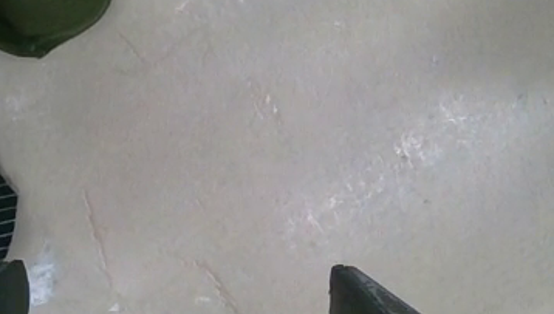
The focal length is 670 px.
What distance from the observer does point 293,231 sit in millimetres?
296

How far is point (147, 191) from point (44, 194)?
0.043 metres

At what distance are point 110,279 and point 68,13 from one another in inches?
4.52

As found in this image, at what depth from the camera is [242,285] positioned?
29.6 centimetres

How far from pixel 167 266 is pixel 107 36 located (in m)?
0.101

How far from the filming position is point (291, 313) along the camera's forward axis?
11.96 inches

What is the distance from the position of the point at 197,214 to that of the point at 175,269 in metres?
0.027

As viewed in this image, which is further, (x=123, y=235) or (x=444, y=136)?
(x=444, y=136)

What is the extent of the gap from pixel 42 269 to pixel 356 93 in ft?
0.504

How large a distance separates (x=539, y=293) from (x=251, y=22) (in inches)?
7.41

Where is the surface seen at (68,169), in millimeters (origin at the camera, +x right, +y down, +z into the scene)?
(-87, 5, 270)

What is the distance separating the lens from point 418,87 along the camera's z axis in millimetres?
296

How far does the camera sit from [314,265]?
30.2cm

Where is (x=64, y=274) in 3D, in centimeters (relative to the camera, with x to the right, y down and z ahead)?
(-9.2, 5.0, 27.8)

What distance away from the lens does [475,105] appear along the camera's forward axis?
0.997 ft

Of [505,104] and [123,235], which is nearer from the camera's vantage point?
[123,235]

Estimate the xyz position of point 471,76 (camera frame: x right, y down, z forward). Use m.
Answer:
(0.083, -0.035, 0.300)

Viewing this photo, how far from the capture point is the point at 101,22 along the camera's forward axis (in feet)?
0.860

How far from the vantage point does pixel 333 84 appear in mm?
288

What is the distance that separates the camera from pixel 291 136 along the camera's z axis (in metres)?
0.288
